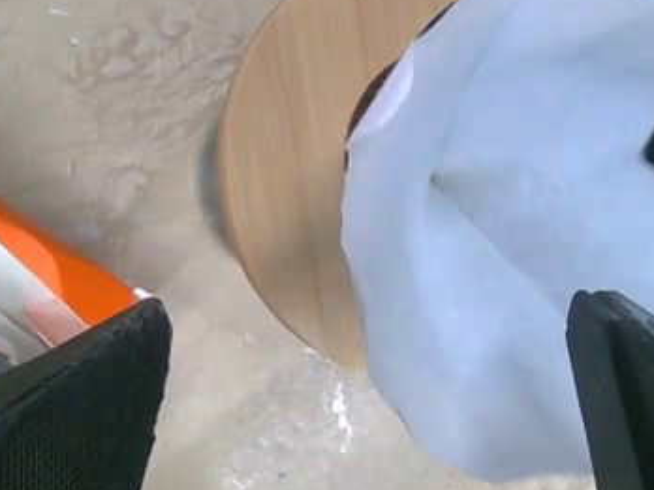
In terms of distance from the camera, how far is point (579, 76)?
130mm

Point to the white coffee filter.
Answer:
[557, 205]

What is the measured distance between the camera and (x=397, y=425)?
37.0 centimetres

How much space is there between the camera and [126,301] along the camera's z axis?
11.27 inches

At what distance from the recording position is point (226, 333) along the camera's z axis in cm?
34.0

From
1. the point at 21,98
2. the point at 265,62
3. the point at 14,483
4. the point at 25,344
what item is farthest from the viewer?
the point at 21,98

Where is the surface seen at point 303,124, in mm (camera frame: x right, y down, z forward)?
(-5, -30, 198)

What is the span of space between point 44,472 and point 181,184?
0.772 feet

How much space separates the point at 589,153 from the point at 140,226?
225mm

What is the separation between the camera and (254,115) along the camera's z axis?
19.4 centimetres

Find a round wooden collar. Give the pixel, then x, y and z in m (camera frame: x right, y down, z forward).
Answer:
[284,168], at (-0.010, -0.019, 0.197)

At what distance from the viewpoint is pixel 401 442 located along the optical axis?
0.370m

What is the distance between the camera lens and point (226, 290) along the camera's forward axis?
339 mm

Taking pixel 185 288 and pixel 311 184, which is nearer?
pixel 311 184

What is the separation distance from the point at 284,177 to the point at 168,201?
0.141 m

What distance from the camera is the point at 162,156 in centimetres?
32.6

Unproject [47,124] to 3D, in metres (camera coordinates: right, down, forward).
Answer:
(-0.103, -0.045, 0.311)

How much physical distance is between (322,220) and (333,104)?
29mm

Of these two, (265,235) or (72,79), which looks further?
(72,79)
